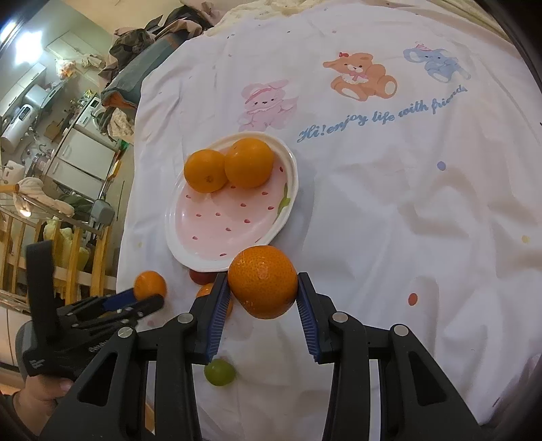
the orange near (262, 277) grasp width	3.5 centimeters.
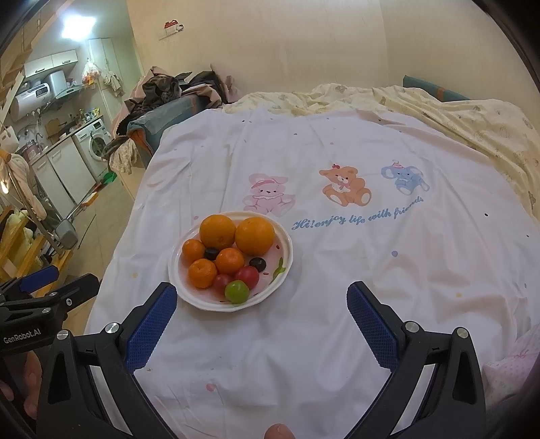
the green fruit near (237, 291) grasp width	3.1 centimeters.
